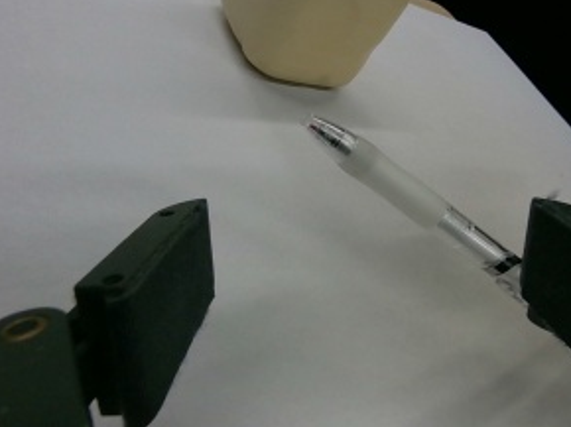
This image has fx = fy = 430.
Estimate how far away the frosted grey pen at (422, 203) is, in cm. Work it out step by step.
Physical size ≈ 1.1 cm
Edges: (411, 218), (431, 192)
Size in pixels = √((431 - 411)² + (218 - 192)²) = 33 px
Depth = focal length × physical size / size in pixels = 430 × 1.1 / 33 = 14.3 cm
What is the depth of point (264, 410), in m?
0.143
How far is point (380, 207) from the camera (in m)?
0.246
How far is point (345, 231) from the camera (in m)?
0.218
